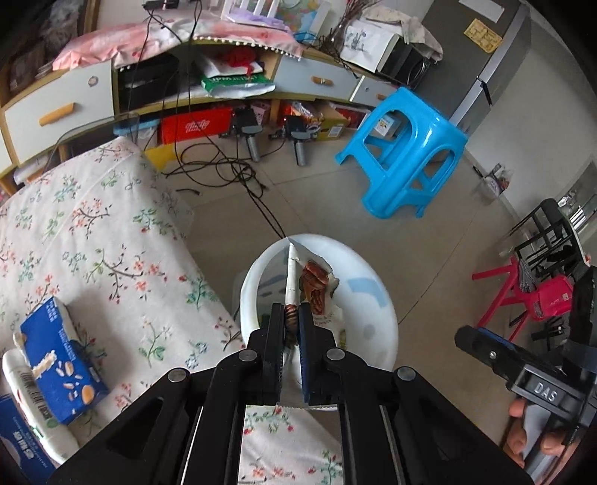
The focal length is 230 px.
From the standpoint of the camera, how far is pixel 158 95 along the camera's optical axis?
0.489 meters

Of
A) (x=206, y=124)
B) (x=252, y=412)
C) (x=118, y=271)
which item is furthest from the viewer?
(x=206, y=124)

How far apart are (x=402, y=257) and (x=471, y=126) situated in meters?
1.474

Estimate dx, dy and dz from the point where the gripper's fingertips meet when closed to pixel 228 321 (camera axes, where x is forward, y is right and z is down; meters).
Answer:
(0.053, -0.054, 0.025)

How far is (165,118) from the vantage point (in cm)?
60.3

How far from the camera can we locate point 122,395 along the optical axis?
0.116m

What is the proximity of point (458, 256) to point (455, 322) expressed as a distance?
0.420 m

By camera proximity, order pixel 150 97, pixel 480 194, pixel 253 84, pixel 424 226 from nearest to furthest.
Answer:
pixel 150 97
pixel 253 84
pixel 424 226
pixel 480 194

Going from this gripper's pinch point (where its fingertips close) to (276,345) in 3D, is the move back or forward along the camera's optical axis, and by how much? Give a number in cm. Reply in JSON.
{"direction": "back", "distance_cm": 4.7}

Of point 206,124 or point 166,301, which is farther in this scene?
point 206,124

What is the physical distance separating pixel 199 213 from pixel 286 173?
14.35 inches

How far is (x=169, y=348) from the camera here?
0.500 feet

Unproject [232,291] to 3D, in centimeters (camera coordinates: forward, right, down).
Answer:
(53.7, -14.4, 9.6)

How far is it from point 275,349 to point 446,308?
94.2 centimetres

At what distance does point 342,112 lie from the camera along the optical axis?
1.074 metres

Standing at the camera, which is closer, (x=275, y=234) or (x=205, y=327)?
(x=205, y=327)

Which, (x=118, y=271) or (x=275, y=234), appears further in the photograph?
(x=275, y=234)

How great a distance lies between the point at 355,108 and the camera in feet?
3.583

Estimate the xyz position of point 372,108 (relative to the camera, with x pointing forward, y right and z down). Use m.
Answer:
(1.155, 0.497, -0.885)

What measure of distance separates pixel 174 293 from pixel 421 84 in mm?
1648

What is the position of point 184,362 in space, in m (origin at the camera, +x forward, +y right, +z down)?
(0.151, -0.084, 0.087)

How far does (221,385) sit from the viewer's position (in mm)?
60

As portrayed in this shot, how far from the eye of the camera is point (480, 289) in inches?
36.32

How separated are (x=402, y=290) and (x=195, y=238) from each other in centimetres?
67.8

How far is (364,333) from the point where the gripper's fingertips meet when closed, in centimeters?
19.6

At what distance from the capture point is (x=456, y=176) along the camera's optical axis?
170.1 cm

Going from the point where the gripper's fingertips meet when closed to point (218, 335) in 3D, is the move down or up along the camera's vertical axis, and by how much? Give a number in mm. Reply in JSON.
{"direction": "down", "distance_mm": 34}
